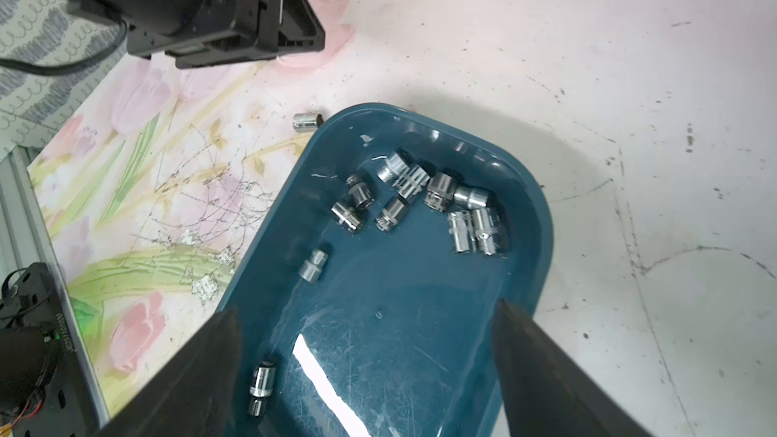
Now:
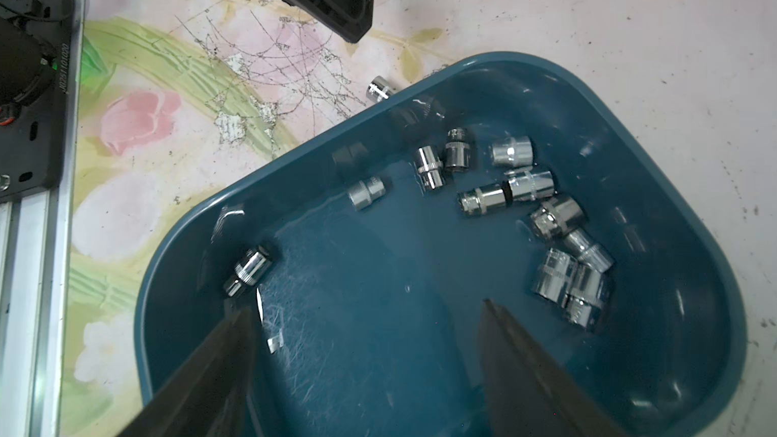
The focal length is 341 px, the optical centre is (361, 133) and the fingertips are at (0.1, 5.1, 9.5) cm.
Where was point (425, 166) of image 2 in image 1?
[341, 217]
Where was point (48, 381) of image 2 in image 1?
out of view
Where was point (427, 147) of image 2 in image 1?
[336, 204]
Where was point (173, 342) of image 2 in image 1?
out of view
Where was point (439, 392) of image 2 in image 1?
[436, 374]
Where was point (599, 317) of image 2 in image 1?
[502, 239]
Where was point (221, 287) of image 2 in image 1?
[247, 414]
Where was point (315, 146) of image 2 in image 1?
[251, 253]
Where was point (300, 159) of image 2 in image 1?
[247, 271]
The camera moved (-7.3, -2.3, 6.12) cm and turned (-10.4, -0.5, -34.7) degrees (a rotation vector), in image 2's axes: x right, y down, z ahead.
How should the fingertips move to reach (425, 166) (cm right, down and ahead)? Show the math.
Same point in image 1: (341, 217)
Lens distortion: small
With the camera's turn undone = (341, 217) rotated by (10.4, 0.5, 34.7) degrees = (319, 132)
Disparity in x = 319 - 425 = -106 px
Pixels from centre = 319 - 361 = -42 px
Depth = (focal length × move right - pixels from centre × move ahead) / disparity = (341 × (-7.3) - (-42) × 6.12) / (-106) = (-2489.3 - (-257.04)) / (-106) = -2232.26 / (-106) = 21.1 cm
Right of the camera = (x - centre x) × depth / focal length = (425 - 361) × 21.1 / 341 = 4.0 cm
Down from the camera = (y - centre y) × depth / focal length = (166 - 133) × 21.1 / 341 = 2.0 cm
From the fingertips = (right, down, depth) - fingertips = (4.0, 2.0, 21.1) - (0.1, 5.1, 9.5) = (3.9, -3.1, 11.6) cm
If I closed now, would that point be between the fingertips? no
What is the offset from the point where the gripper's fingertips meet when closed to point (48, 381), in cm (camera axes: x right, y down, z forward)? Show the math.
Same point in image 1: out of view, so can't triangulate
Depth ≈ 21.6 cm
Right of the camera ≈ -19.9 cm
Down from the camera ≈ 14.7 cm
From the fingertips = (right, down, depth) - fingertips = (-19.9, 14.7, 21.6) - (0.1, 5.1, 9.5) = (-20.0, 9.6, 12.1) cm
If I closed now, would that point be between the fingertips? no
